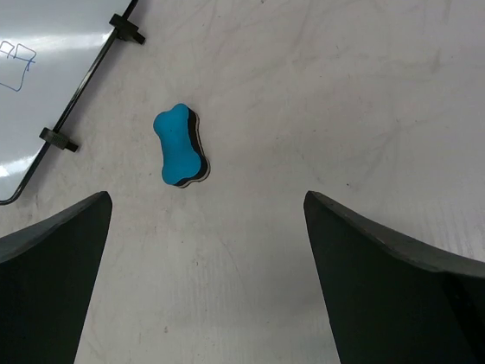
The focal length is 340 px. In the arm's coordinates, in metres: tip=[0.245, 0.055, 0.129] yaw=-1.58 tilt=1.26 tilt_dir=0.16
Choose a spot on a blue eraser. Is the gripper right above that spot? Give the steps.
Blue eraser: pixel (186, 165)
Going straight down, the gripper lands at: (285, 231)
Offset right in the picture: about -0.076 m
Offset up in the picture: about 0.057 m
Picture right, in the arm's axes = (cos(yaw), sin(yaw)) = (cos(-1.58), sin(-1.58)) = (-0.009, -1.000)
Picture up, in the arm's axes = (-sin(yaw), cos(yaw)) = (1.000, -0.009)
Move = offset right * picture right + offset up * picture up = -0.076 * (-0.009, -1.000) + 0.057 * (1.000, -0.009) = (0.058, 0.075) m
New position = tip + move = (0.245, 0.055) + (0.058, 0.075) = (0.303, 0.130) m
Length of the move = sqrt(0.058^2 + 0.075^2) = 0.095 m
Lined up (within 0.02 m)? 0.095 >= 0.02, so no
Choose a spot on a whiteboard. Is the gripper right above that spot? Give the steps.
Whiteboard: pixel (22, 33)
Going straight down, the gripper lands at: (285, 231)
Offset right in the picture: about -0.259 m
Offset up in the picture: about 0.227 m
Picture right, in the arm's axes = (cos(yaw), sin(yaw)) = (cos(-1.58), sin(-1.58)) = (-0.009, -1.000)
Picture up, in the arm's axes = (-sin(yaw), cos(yaw)) = (1.000, -0.009)
Move = offset right * picture right + offset up * picture up = -0.259 * (-0.009, -1.000) + 0.227 * (1.000, -0.009) = (0.229, 0.257) m
New position = tip + move = (0.245, 0.055) + (0.229, 0.257) = (0.474, 0.312) m
Length of the move = sqrt(0.229^2 + 0.257^2) = 0.344 m
Lined up (within 0.02 m)? 0.344 >= 0.02, so no
